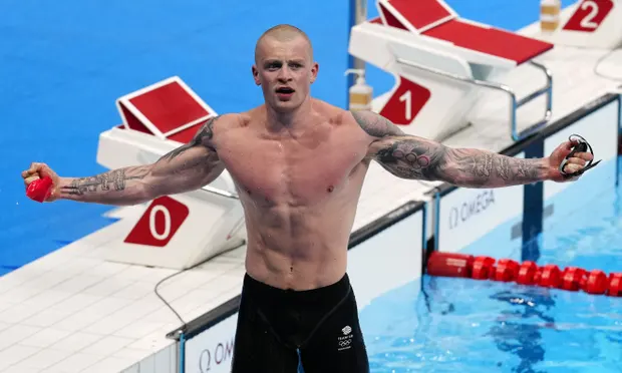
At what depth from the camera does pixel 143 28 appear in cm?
2123

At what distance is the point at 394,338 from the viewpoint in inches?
487

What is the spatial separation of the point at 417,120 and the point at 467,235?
1.06 meters

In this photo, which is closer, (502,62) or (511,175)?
(511,175)

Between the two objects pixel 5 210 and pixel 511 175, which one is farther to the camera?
pixel 5 210

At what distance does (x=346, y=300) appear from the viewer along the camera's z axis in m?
7.88

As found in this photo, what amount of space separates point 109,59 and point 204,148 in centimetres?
1177

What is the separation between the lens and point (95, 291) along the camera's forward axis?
11.2 meters

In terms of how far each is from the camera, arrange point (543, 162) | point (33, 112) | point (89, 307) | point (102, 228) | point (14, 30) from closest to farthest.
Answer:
point (543, 162) < point (89, 307) < point (102, 228) < point (33, 112) < point (14, 30)

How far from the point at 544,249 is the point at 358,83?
148cm

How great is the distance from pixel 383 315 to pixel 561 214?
3.06 m

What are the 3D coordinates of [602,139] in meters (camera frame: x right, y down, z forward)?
(1.85, -0.30, 16.78)

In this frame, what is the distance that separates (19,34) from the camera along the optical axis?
20.5 m

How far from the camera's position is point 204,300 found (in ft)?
36.1

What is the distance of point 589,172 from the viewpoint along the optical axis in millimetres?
16828

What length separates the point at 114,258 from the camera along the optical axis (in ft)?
39.3

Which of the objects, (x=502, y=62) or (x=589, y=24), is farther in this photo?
(x=589, y=24)

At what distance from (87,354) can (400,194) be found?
4249 millimetres

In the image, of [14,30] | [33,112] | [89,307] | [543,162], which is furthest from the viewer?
[14,30]

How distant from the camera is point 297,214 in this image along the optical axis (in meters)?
7.58

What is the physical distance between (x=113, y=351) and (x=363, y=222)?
3.25 m

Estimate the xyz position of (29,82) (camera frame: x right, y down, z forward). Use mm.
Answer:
(-1940, -716, 18250)

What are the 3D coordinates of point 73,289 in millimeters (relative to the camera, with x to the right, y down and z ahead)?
(-1011, 438, 11281)
